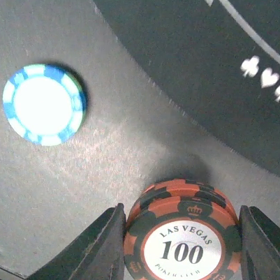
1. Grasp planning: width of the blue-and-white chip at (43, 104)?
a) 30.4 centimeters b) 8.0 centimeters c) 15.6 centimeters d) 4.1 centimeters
d
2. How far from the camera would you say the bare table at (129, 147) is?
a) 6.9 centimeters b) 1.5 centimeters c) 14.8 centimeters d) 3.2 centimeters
c
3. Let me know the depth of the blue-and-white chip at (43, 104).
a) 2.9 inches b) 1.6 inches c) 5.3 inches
c
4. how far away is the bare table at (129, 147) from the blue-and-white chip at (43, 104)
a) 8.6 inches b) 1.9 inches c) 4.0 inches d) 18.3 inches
b
